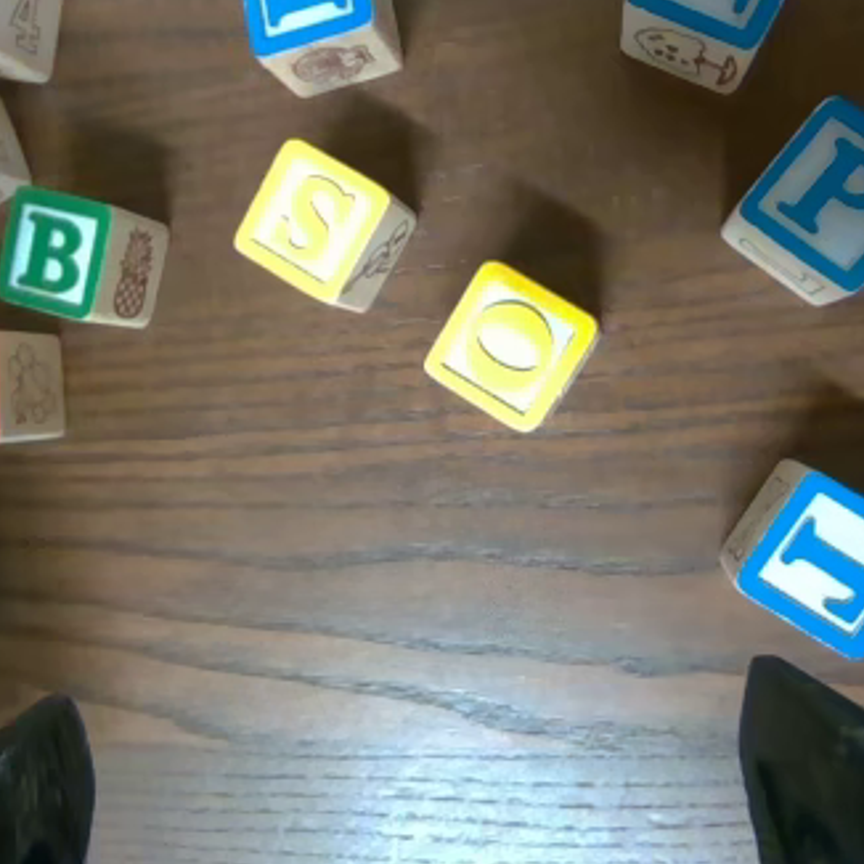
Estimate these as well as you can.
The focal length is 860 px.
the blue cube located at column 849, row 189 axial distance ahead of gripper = 11 centimeters
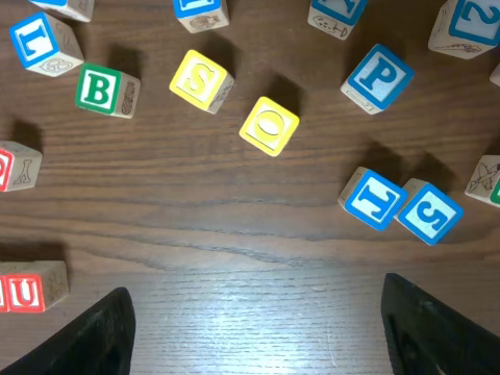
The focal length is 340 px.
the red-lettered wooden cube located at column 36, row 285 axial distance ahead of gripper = 13 centimeters
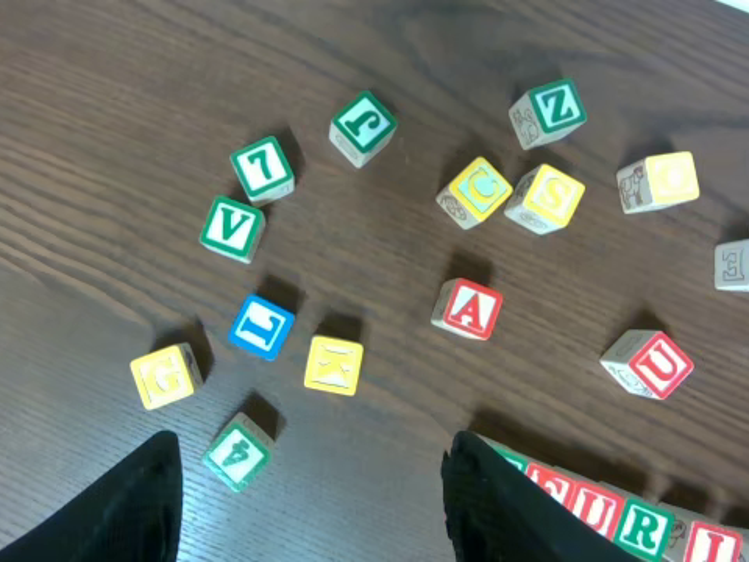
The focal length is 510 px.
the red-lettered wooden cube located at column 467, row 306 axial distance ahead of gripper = 19 centimeters
